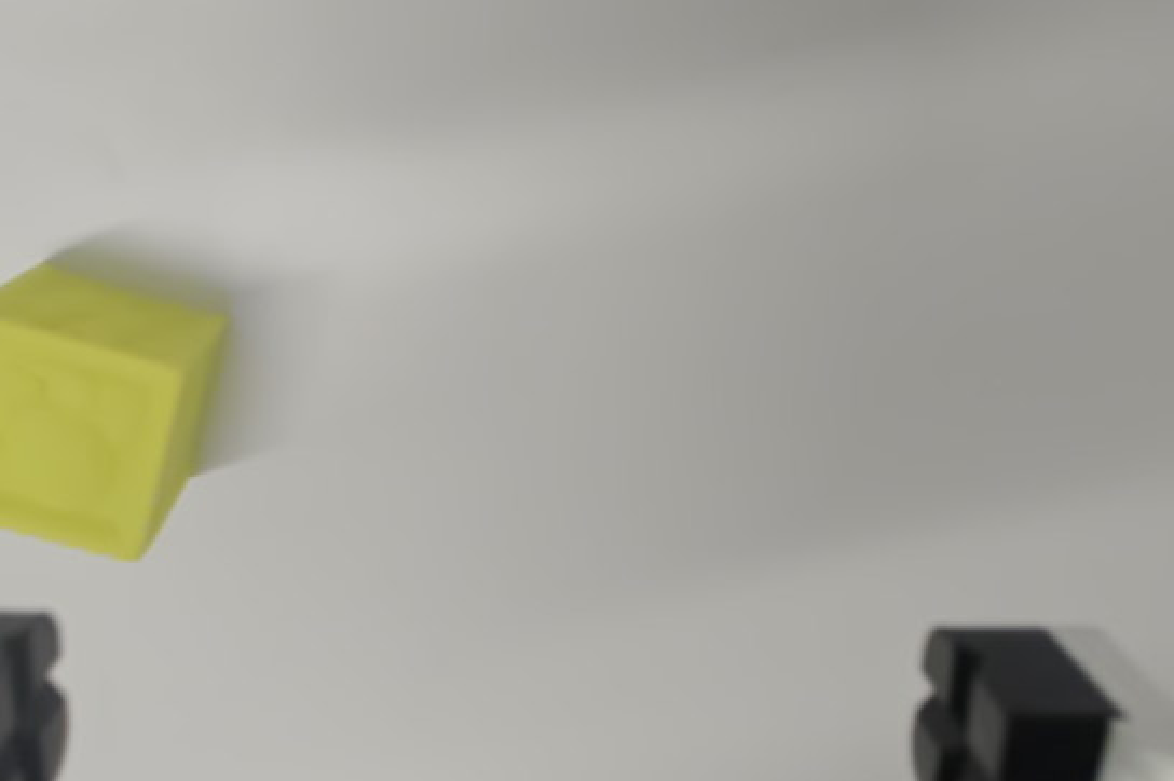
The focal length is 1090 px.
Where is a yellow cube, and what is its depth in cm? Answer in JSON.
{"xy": [78, 378], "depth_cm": 26.8}
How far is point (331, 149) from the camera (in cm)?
30.3
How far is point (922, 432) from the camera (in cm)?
32.9
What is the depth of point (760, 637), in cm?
34.7
